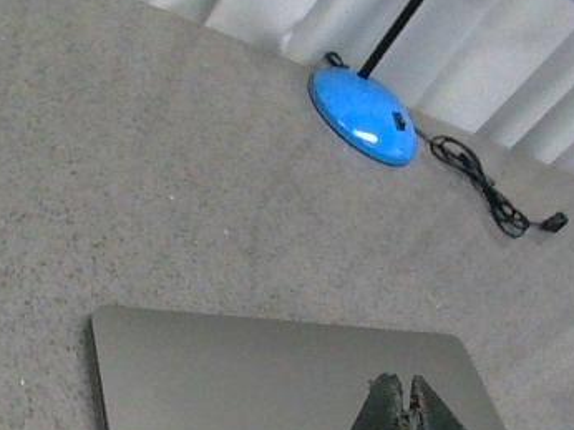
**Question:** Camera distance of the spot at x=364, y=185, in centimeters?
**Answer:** It's 64.9 centimeters away.

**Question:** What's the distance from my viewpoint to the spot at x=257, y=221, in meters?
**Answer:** About 0.509 meters.

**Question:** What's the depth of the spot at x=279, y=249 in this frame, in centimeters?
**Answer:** Maybe 50.0 centimeters.

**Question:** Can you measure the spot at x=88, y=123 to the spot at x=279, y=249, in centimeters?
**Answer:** Looks like 16.2 centimeters.

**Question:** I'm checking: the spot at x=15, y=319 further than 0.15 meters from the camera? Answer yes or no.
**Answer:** yes

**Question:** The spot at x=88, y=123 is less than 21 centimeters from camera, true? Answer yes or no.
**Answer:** no

